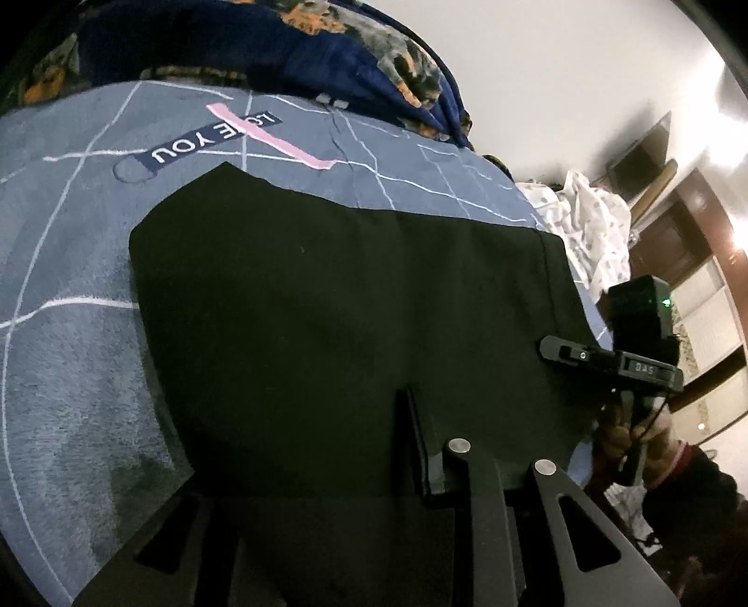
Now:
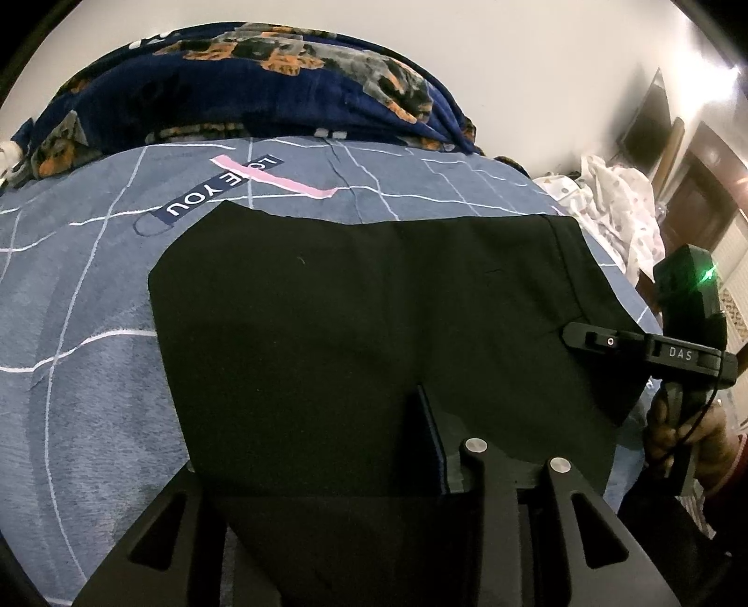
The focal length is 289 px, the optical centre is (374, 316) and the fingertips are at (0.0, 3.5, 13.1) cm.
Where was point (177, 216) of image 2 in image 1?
[162, 163]
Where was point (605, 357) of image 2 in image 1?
[577, 368]
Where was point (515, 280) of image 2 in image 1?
[504, 290]
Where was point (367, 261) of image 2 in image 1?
[369, 245]
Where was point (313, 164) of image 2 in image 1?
[312, 130]
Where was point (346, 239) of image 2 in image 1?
[349, 223]
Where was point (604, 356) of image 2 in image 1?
[576, 368]
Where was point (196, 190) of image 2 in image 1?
[186, 137]
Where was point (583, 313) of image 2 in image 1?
[558, 327]
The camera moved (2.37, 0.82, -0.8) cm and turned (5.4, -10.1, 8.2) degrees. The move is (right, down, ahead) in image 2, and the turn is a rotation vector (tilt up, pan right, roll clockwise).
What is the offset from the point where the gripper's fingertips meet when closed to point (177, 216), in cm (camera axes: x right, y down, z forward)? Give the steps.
In image 1: (162, 163)
Lens distortion: too large to triangulate
Estimated depth ~ 16.7 cm
Right of the camera ~ -14.5 cm
Down from the camera ~ -7.4 cm
From the fingertips = (right, down, depth) - fingertips = (-14.5, -7.4, 16.7) - (0.0, 3.5, 13.1) = (-14.5, -10.9, 3.6) cm
Between the fingers? no
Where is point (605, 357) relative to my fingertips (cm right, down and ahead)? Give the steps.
In image 1: (577, 368)
Lens distortion: too large to triangulate
Estimated depth ~ 16.1 cm
Right of the camera ~ 17.1 cm
Down from the camera ~ 3.0 cm
From the fingertips = (right, down, depth) - fingertips = (17.1, 3.0, 16.1) - (0.0, 3.5, 13.1) = (17.1, -0.5, 3.0) cm
Between the fingers? no
